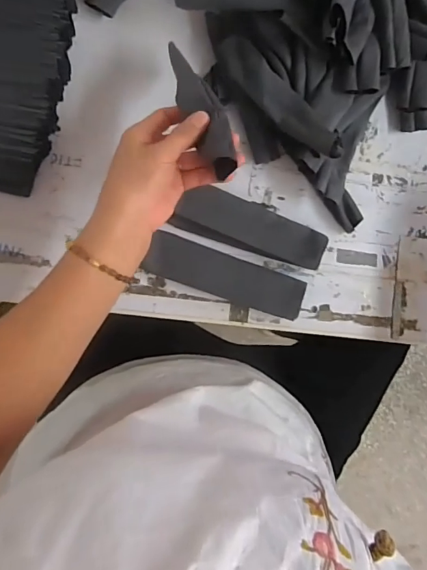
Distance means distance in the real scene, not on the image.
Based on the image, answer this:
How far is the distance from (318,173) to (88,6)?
32.7cm

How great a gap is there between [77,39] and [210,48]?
0.153 m

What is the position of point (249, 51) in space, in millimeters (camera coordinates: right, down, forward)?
(40, -264, 452)

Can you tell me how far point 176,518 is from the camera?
0.827 ft

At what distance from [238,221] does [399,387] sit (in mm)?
1071

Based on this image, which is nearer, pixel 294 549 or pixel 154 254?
pixel 294 549

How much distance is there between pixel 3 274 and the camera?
487mm

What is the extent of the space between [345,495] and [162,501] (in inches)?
48.08

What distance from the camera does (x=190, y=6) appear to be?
0.433m

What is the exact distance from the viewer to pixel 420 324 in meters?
0.518

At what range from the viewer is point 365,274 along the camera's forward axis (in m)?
0.510

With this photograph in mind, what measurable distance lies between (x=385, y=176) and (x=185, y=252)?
265mm

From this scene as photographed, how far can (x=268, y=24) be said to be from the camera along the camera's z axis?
437 mm

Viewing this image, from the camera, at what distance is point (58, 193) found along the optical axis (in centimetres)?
48.5

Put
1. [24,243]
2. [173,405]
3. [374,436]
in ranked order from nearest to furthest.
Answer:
[173,405] → [24,243] → [374,436]

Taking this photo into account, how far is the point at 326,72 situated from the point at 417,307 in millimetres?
302

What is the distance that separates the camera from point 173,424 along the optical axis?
1.165ft

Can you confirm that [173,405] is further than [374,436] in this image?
No

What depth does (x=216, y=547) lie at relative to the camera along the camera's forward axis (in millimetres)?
242

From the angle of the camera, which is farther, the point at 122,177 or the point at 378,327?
the point at 378,327

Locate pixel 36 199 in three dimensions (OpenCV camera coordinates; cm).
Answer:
(-19.3, -9.7, 48.0)

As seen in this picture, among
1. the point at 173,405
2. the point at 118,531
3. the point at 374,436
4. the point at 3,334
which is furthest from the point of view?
the point at 374,436

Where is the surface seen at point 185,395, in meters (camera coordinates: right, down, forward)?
(-0.023, 0.094, 0.402)
